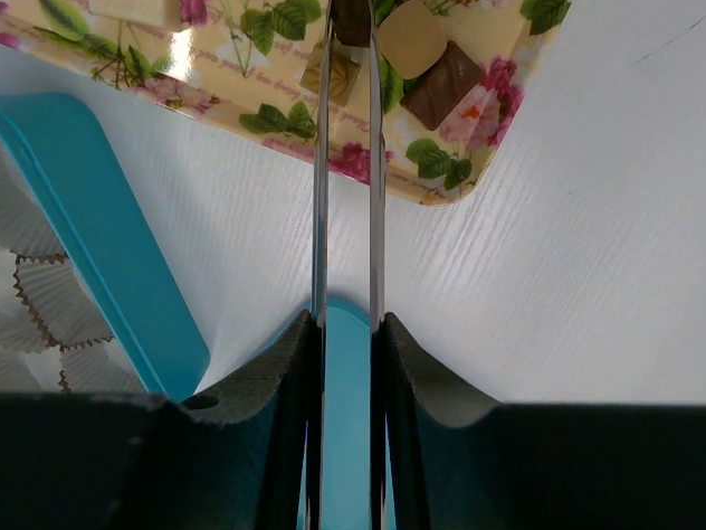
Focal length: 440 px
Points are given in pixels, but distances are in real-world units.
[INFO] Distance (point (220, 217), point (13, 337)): 14 cm
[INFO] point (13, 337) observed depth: 25 cm
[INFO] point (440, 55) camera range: 19 cm
